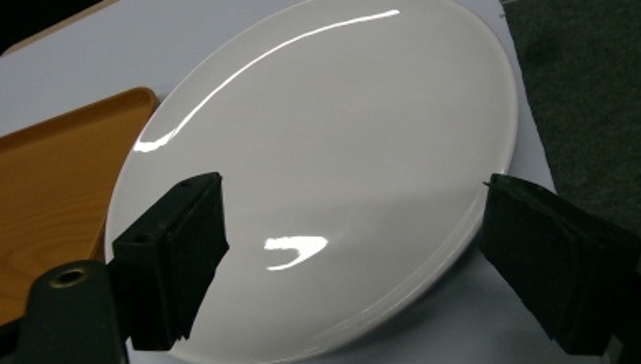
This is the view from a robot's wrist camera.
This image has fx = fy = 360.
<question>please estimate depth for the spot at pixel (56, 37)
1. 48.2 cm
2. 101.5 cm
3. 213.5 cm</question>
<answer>1</answer>
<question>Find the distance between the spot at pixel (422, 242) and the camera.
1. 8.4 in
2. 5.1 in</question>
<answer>2</answer>
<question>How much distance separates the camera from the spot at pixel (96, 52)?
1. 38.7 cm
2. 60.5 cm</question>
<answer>1</answer>
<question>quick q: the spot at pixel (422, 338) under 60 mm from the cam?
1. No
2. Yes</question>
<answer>1</answer>
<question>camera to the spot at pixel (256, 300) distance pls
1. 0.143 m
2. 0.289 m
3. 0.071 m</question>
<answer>1</answer>
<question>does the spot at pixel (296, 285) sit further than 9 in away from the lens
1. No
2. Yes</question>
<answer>1</answer>
